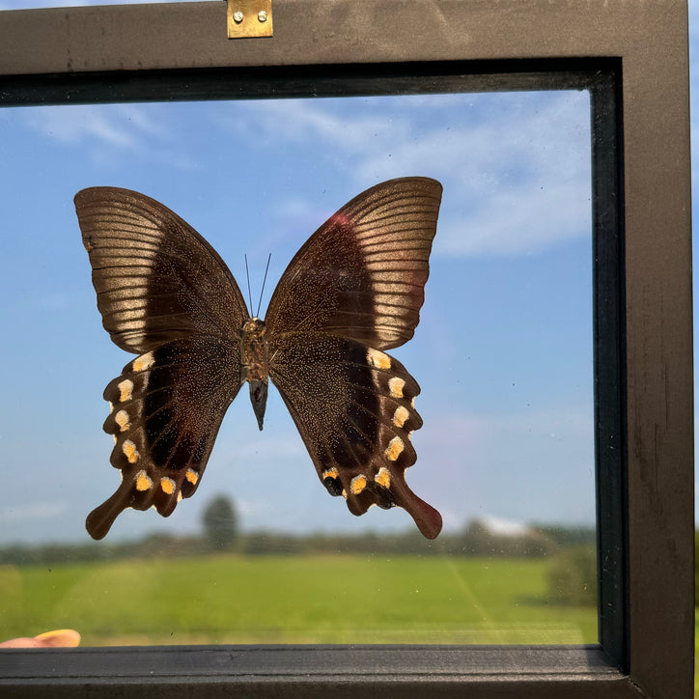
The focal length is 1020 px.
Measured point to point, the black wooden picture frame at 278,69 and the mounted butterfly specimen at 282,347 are 70 mm apart.
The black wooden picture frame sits 256 mm from the camera.
